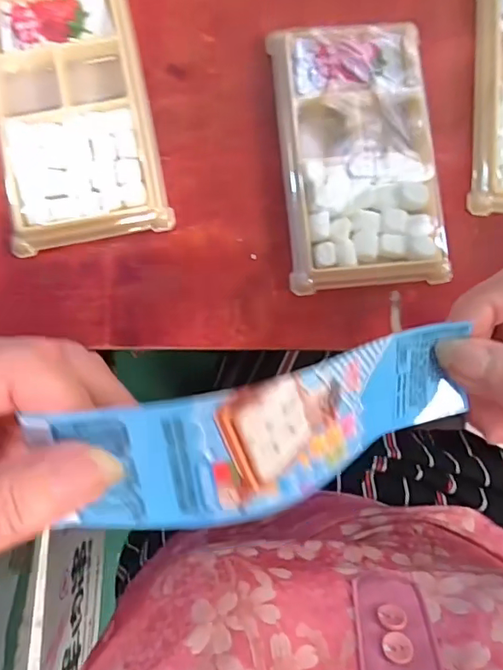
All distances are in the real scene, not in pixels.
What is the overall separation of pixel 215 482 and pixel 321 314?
0.454ft

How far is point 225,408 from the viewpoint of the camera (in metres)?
0.139

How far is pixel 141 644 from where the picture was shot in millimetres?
233

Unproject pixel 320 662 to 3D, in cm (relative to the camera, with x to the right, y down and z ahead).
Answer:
(2.9, 13.7, 21.2)

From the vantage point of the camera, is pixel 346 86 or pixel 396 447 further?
pixel 396 447

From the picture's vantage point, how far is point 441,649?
8.49 inches

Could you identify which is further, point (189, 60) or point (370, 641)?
point (189, 60)

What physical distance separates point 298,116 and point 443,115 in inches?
3.25

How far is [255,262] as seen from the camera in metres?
0.261

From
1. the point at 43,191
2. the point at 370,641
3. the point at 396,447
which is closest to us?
the point at 370,641

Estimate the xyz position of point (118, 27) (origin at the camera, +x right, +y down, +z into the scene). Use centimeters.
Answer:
(-6.8, -15.7, 25.9)

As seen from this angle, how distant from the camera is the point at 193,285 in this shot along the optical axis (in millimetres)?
259

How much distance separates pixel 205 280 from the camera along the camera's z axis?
26.0 cm

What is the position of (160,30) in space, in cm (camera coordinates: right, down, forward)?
(-4.9, -16.3, 27.1)

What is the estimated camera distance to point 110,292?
258 millimetres

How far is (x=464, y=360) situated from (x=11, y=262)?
21.8 cm

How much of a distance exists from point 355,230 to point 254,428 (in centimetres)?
14.7

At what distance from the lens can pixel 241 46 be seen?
0.274m

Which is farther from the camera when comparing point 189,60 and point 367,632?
point 189,60

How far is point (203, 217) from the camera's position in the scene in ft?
0.867

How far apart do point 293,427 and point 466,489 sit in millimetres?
262

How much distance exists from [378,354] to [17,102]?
219mm

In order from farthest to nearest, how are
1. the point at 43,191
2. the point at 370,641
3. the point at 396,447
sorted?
the point at 396,447
the point at 43,191
the point at 370,641
